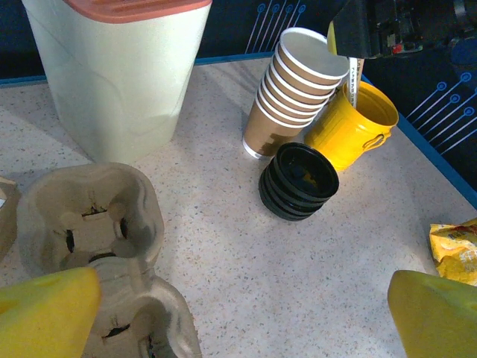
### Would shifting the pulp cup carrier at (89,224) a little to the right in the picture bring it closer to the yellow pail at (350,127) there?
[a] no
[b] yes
[b] yes

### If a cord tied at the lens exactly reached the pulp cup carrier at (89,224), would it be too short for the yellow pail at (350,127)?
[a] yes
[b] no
[a] yes

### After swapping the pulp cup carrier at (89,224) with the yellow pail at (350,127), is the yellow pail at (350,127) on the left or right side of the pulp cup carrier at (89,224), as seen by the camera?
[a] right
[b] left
[b] left

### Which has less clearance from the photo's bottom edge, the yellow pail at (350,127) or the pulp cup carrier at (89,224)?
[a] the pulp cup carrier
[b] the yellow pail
[a] the pulp cup carrier

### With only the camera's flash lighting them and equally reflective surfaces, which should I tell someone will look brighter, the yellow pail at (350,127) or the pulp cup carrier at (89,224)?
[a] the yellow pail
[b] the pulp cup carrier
[b] the pulp cup carrier

